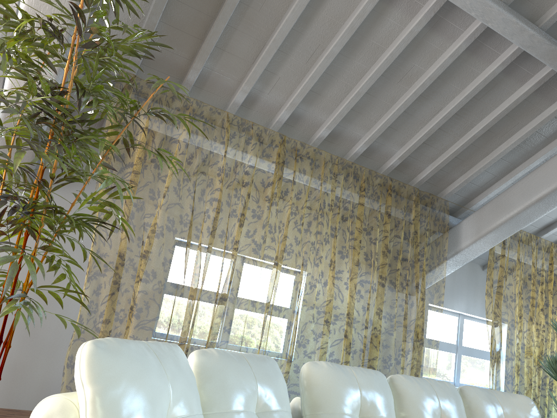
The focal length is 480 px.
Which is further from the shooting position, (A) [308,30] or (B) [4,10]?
(A) [308,30]

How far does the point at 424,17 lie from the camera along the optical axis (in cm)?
350

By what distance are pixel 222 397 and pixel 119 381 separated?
506mm

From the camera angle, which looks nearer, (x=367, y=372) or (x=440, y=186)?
(x=367, y=372)

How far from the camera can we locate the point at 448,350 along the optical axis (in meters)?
6.20

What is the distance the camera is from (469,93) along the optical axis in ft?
13.4

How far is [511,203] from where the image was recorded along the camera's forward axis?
4.70 meters

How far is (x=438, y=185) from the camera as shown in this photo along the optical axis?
514 centimetres

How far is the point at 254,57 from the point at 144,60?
84cm

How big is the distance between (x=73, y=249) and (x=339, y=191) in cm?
777

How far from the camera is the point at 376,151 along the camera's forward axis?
4658mm

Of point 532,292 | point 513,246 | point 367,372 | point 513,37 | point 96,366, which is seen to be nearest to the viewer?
point 96,366

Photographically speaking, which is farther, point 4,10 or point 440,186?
point 440,186

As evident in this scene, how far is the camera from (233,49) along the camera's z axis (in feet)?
12.1

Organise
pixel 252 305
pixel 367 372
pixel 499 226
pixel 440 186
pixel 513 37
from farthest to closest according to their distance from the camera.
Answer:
1. pixel 252 305
2. pixel 440 186
3. pixel 499 226
4. pixel 513 37
5. pixel 367 372

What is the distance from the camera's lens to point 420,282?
9717 millimetres

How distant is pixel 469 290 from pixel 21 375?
5213mm

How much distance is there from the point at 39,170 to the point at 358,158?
123 inches

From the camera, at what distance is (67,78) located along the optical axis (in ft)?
11.8

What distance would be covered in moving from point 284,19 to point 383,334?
23.0 feet

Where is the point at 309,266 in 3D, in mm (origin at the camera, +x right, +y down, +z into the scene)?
(575, 1083, 9019)

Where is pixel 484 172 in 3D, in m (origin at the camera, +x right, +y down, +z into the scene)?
(2.14, -0.38, 5.01)

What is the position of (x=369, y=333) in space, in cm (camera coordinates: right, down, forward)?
(170, 232, 898)
